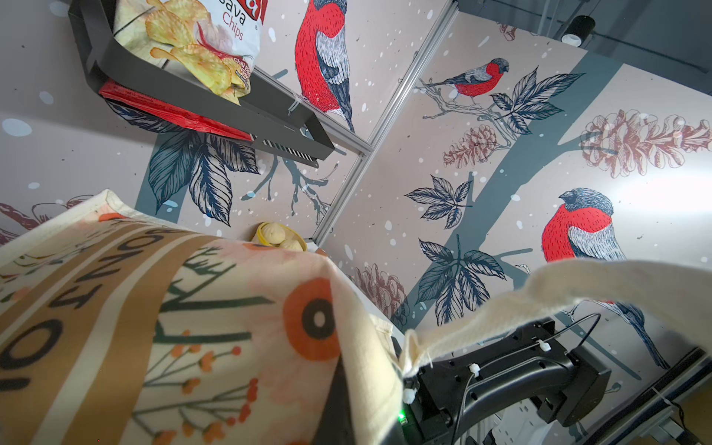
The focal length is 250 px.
Operator: Quick one: depth of the point at <156, 98>?
Robot: 0.283 m
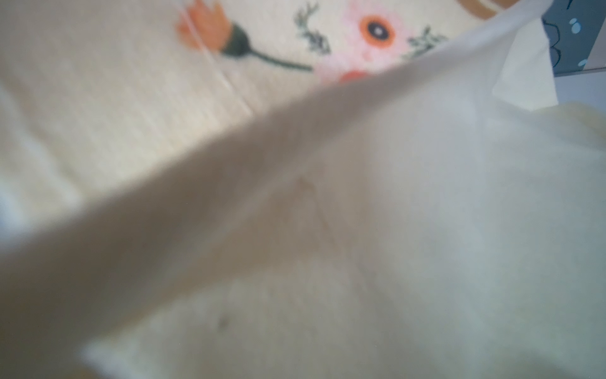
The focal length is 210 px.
Operator: Quick one: depth of the point at <392, 317>?
Robot: 0.105 m
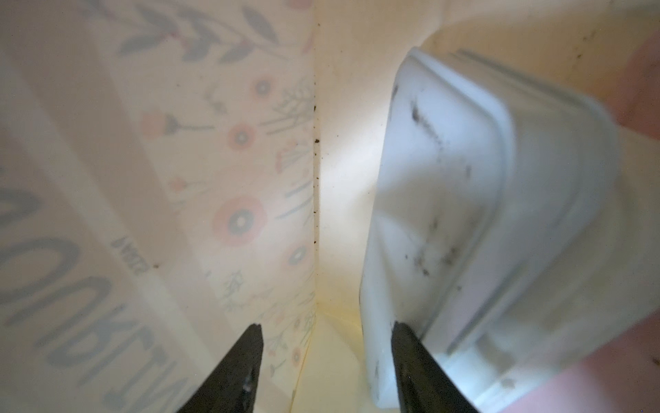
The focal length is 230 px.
Operator: Quick one: depth of the point at <419, 371>?
Robot: 0.071 m
